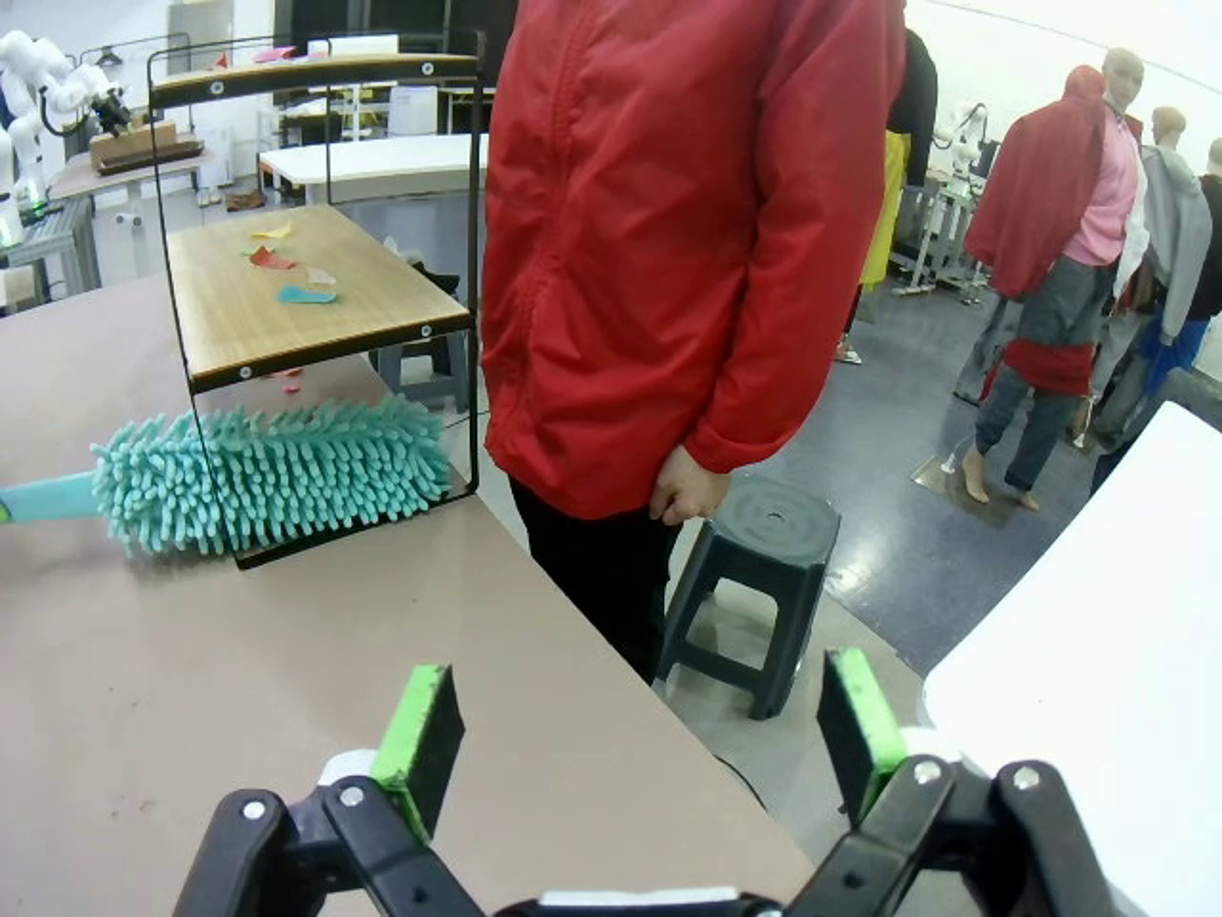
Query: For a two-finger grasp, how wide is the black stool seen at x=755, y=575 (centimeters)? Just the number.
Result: 27.5
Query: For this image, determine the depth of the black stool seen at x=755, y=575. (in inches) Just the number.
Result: 49.8
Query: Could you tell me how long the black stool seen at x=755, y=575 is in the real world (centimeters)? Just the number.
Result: 42.5
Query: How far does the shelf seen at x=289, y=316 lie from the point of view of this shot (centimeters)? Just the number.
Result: 45.2
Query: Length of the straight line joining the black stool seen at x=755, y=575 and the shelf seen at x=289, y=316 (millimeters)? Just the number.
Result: 1004
